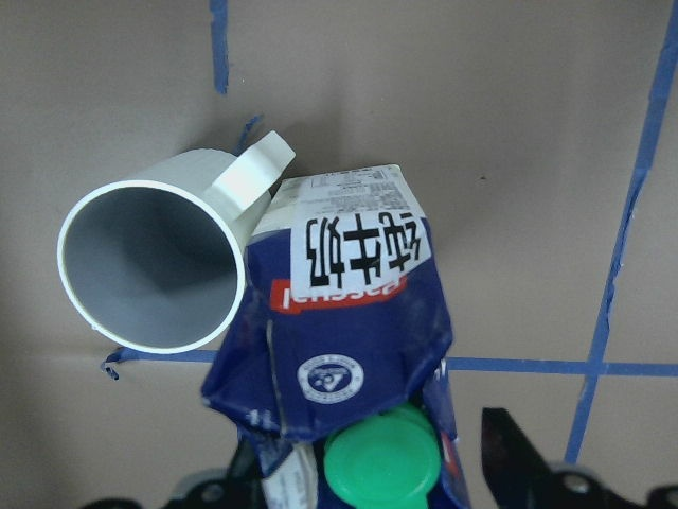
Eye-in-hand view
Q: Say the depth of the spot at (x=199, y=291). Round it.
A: 28 cm
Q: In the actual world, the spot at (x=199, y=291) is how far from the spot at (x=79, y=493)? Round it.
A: 24 cm
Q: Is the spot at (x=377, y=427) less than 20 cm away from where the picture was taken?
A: Yep
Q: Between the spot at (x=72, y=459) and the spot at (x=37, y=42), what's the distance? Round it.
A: 30 cm
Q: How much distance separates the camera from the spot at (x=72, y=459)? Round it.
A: 38 cm
